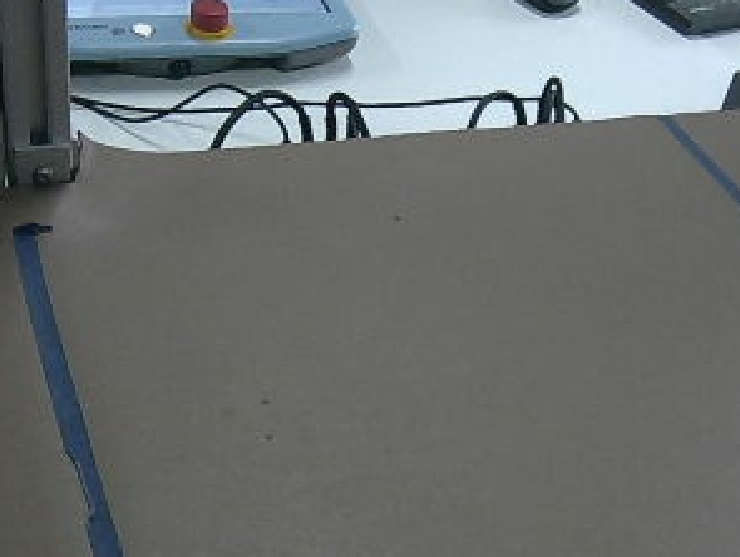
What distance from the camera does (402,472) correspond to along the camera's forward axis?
1.550ft

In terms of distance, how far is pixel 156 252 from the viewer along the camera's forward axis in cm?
56.4

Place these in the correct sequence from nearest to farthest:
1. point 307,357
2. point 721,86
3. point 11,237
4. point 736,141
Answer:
1. point 307,357
2. point 11,237
3. point 736,141
4. point 721,86

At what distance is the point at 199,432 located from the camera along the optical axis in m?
0.475

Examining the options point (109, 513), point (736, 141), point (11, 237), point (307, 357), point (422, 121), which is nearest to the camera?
point (109, 513)

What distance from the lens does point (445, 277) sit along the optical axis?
0.581 metres

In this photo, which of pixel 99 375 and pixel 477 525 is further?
pixel 99 375

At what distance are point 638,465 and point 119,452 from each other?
0.713 feet

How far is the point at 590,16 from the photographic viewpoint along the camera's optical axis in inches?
43.43

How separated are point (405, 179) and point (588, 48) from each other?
1.511 ft

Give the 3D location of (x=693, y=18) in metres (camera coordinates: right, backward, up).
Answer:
(0.301, -1.090, 0.241)

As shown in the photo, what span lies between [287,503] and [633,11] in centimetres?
80.4

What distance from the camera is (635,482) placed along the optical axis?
0.485 meters

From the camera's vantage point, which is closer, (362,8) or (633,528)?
(633,528)

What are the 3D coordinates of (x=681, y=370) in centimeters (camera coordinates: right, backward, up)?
(14.8, -55.0, -4.4)

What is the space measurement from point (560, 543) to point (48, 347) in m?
0.230

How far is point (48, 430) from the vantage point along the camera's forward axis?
465mm

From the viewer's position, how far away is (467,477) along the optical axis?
1.558 feet

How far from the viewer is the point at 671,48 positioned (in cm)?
106.9

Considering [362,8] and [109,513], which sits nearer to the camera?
[109,513]

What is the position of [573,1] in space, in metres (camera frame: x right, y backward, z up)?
(0.190, -1.101, 0.258)

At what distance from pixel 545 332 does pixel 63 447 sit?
23.0cm

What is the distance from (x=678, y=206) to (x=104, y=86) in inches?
17.05
